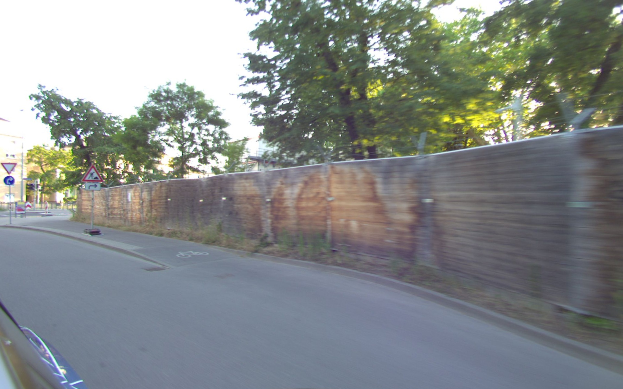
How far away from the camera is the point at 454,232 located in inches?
216

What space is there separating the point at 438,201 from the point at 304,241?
356 cm

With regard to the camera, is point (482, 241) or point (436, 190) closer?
point (482, 241)

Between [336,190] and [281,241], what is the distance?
2371 millimetres

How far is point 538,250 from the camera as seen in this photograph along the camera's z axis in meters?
4.22

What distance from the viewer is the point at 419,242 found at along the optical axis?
20.5 feet

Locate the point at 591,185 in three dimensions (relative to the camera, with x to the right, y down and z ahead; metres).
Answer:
(3.20, -0.09, 3.65)

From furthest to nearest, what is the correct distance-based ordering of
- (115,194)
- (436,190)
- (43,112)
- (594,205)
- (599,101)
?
(43,112)
(115,194)
(599,101)
(436,190)
(594,205)

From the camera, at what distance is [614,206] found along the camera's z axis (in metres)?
3.50

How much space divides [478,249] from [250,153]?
10969mm

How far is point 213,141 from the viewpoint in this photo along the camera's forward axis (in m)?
16.9

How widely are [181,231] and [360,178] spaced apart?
342 inches

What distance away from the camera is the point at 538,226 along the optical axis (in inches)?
167

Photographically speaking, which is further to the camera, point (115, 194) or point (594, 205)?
point (115, 194)

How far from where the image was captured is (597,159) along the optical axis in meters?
3.59

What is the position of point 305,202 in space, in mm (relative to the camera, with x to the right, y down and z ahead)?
(-36, 228, 8359)

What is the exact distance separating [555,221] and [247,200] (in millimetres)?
7894

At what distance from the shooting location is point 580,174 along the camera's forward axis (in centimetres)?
375

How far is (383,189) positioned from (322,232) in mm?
2048

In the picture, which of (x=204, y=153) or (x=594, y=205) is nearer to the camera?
(x=594, y=205)

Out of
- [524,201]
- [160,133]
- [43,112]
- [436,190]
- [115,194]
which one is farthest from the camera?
[43,112]

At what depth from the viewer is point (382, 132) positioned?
30.7 ft

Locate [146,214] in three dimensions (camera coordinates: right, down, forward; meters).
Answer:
(-7.42, 0.96, 14.98)
